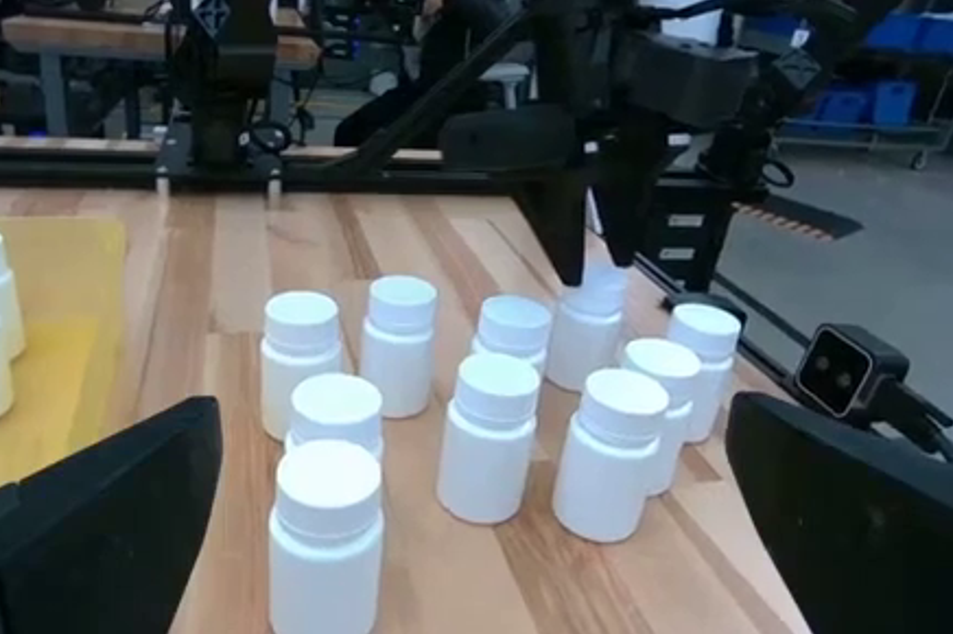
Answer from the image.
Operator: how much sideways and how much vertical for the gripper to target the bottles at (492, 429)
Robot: 2.1 centimeters to the right / 9.8 centimeters down
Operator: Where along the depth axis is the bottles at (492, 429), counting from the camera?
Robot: about 30.2 centimeters
